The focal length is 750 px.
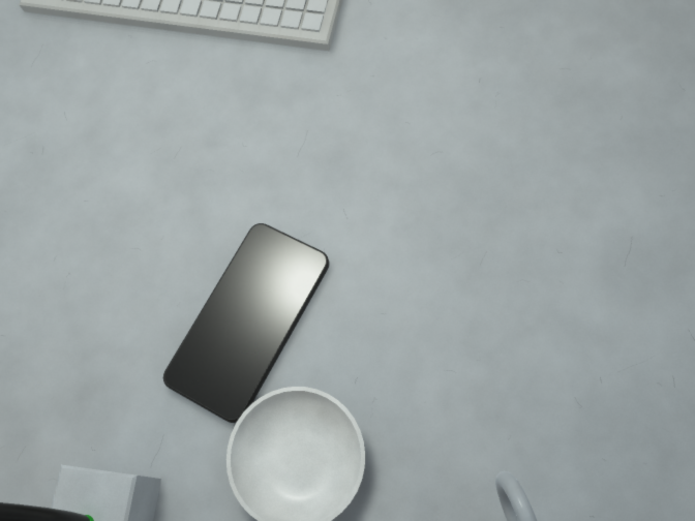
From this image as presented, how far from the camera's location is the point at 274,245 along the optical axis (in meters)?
0.595

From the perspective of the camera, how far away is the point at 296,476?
1.771 feet

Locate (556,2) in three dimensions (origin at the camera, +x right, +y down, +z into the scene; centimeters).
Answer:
(18.1, -22.3, 65.0)

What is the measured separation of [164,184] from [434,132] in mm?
232

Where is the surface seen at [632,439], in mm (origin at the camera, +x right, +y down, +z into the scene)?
(199, 126, 529)

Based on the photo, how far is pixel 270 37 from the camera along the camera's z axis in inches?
25.83

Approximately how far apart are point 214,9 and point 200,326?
0.944 ft

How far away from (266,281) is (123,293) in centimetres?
12.0

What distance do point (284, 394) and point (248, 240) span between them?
131 millimetres

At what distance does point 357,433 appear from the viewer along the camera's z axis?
20.69 inches

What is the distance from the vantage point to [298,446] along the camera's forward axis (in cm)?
54.6

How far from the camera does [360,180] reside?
615 millimetres

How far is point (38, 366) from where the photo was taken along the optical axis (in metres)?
0.591

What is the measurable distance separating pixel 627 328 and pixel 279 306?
0.259m

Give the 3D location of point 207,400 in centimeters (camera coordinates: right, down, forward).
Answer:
(-10.6, 10.5, 56.0)

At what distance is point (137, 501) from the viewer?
1.667 ft

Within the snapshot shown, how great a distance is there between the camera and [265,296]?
1.909 feet
